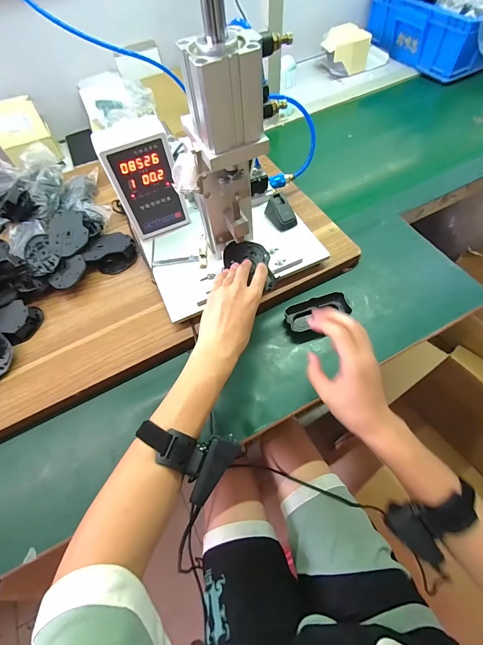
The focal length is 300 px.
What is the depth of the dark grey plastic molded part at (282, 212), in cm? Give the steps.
Edge pixels: (270, 196), (291, 229)
True span ≈ 7.5 cm
Span in the image = √((291 − 270)² + (229 − 196)²) = 39 px
Depth = focal length × true span ÷ span in the image = 300 × 7.5 ÷ 39 = 57.7 cm
